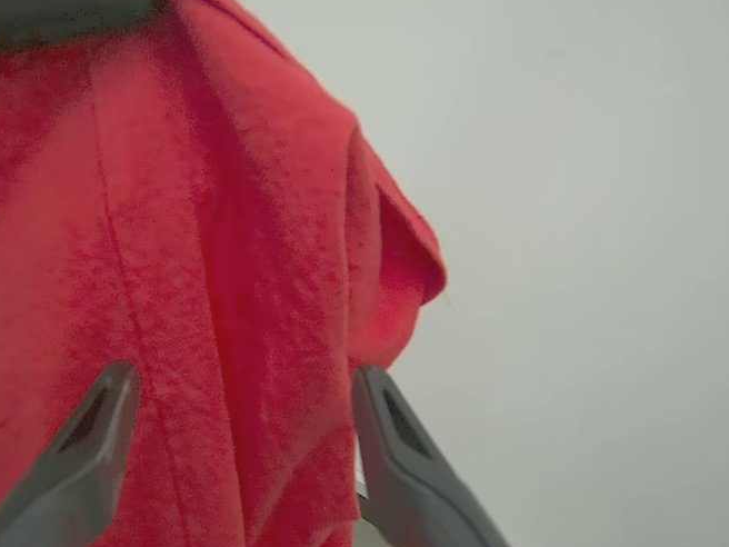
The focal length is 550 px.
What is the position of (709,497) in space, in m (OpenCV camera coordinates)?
(0.318, 0.209, 0.538)

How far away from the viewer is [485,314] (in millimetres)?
624

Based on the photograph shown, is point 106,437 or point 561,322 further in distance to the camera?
point 561,322

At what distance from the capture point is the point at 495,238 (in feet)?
1.970

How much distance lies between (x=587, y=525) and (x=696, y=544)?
3.87 inches

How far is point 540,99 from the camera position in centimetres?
55.2

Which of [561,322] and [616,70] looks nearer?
[616,70]

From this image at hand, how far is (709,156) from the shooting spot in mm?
492

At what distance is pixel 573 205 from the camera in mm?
554

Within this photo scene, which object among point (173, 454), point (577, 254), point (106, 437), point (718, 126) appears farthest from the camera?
point (577, 254)

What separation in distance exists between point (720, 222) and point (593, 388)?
0.183m

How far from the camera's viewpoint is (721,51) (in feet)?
1.557

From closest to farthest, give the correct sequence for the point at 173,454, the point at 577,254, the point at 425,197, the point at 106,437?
the point at 106,437 → the point at 173,454 → the point at 577,254 → the point at 425,197

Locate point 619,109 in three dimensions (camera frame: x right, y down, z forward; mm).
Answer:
(209, -135, 519)

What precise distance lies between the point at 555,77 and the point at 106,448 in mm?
545

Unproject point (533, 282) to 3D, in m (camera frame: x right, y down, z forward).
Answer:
(0.165, 0.011, 0.588)

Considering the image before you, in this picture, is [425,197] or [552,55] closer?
[552,55]

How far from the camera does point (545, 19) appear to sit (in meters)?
0.536

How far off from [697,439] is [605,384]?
3.49 inches

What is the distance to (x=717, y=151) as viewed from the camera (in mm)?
489

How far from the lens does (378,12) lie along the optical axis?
61.8cm

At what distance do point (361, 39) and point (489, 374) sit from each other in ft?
1.294

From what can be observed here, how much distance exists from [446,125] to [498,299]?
189 millimetres
